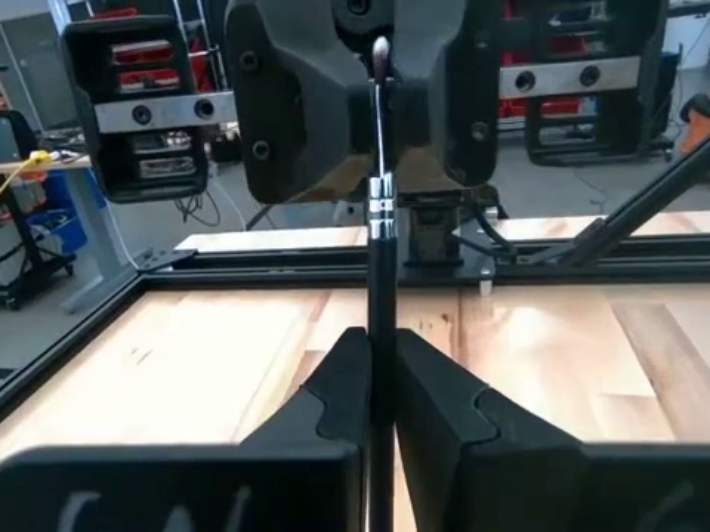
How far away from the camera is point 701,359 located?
1.231 ft

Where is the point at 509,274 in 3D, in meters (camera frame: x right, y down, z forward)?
(0.160, 0.008, 0.503)

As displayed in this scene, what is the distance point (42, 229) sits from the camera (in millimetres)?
2706

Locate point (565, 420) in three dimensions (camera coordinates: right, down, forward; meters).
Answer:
(0.146, 0.107, 0.335)

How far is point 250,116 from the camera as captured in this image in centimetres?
13.4

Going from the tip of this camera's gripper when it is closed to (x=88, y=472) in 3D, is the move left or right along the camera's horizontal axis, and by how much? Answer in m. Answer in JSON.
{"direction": "left", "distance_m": 0.026}

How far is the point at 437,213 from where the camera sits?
504mm

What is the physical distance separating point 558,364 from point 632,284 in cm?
15.7

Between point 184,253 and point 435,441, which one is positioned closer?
point 435,441

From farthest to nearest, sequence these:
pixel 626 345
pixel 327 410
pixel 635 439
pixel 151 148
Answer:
pixel 626 345, pixel 635 439, pixel 151 148, pixel 327 410

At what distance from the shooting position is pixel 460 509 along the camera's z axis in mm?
61

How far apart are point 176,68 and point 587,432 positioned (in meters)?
0.33

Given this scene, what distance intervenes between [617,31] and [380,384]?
139mm

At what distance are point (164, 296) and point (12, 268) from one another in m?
2.54

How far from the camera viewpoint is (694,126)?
2921 millimetres

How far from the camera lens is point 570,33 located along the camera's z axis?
0.515 feet

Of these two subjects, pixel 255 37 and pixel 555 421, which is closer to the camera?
pixel 255 37

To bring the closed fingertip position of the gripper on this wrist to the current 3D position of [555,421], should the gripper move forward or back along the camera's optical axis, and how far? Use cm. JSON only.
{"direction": "forward", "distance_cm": 22.7}

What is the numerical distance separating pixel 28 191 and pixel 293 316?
283.2 cm

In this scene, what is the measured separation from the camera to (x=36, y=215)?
2.76m

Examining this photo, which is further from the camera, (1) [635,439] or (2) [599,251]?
(2) [599,251]

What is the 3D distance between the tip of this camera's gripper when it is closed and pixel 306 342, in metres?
0.36

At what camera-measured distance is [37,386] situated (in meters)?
0.44

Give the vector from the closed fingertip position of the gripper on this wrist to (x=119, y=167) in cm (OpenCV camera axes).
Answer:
(-9.0, -5.5, 5.6)

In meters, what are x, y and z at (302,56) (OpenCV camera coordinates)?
(-0.014, -0.054, 0.124)

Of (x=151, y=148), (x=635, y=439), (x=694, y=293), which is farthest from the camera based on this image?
(x=694, y=293)

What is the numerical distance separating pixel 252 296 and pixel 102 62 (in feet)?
1.36
